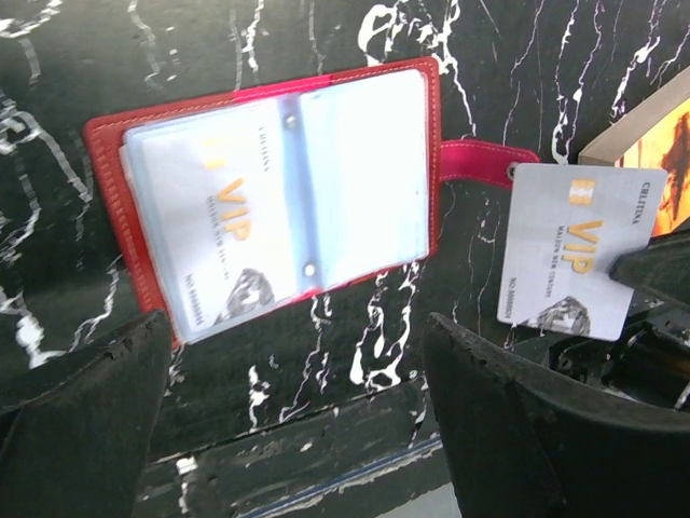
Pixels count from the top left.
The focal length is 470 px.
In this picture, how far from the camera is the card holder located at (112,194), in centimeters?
16.9 cm

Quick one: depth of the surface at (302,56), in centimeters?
19.4 cm

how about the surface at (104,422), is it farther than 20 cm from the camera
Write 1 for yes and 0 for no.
0

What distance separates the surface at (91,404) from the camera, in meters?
0.087 m

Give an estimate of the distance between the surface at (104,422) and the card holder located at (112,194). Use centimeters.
10.3 cm

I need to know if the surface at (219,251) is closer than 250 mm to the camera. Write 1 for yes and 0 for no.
1

